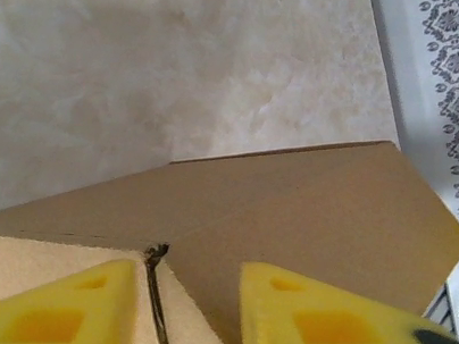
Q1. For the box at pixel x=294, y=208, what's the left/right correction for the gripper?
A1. For the box at pixel x=294, y=208: 3.3 cm to the right.

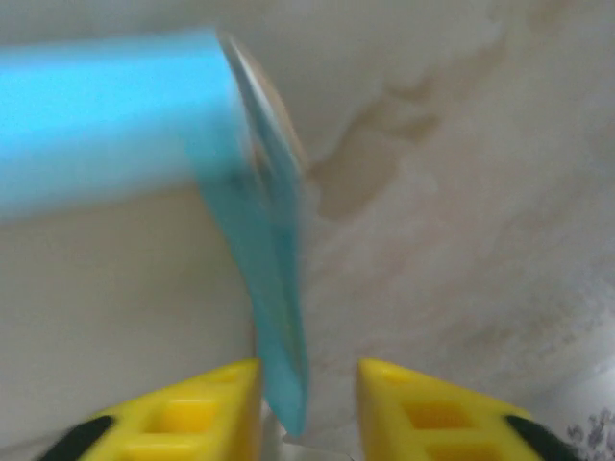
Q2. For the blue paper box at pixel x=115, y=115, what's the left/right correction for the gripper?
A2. For the blue paper box at pixel x=115, y=115: 3.3 cm to the left.

